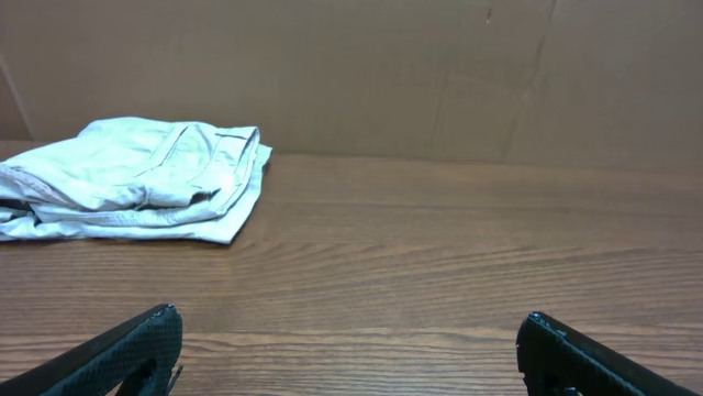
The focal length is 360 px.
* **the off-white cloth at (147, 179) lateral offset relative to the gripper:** 24 centimetres left.
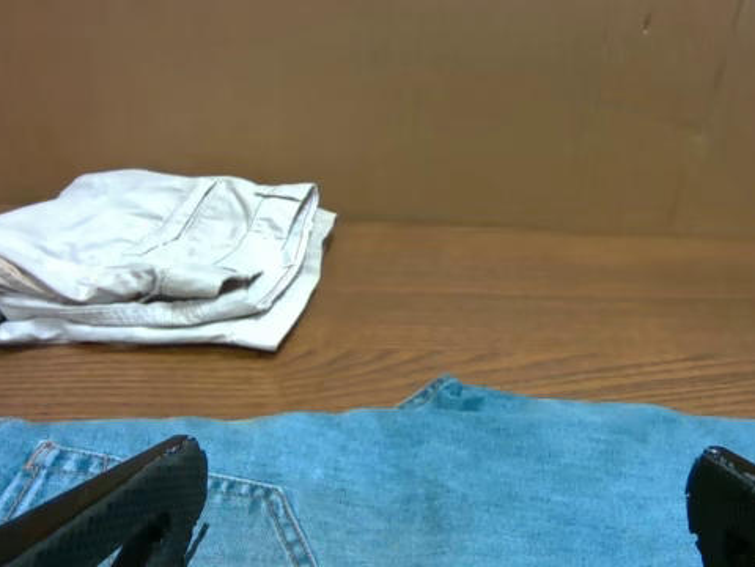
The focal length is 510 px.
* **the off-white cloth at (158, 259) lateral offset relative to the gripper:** 24 centimetres left.
